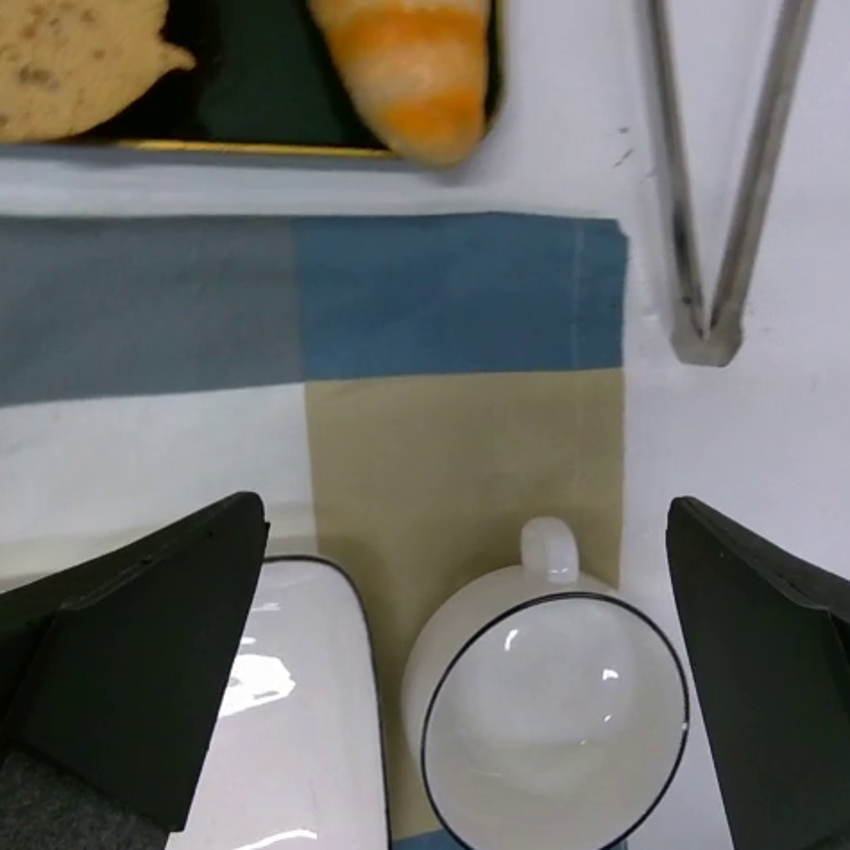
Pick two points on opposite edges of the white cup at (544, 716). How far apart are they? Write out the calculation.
Real size ~ 11.3 cm
Edges: (441, 609), (643, 819)
Size in the image = sqrt((643 - 441)**2 + (819 - 609)**2) = 291 px
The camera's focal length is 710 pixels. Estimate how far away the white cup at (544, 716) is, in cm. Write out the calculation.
Distance = focal length * real size / size in the image = 710 * 11.3 / 291 = 27.6 cm
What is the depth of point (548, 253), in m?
0.284
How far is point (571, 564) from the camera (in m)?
0.262
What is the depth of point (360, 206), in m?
0.271
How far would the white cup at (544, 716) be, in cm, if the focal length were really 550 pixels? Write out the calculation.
Distance = focal length * real size / size in the image = 550 * 11.3 / 291 = 21.4 cm
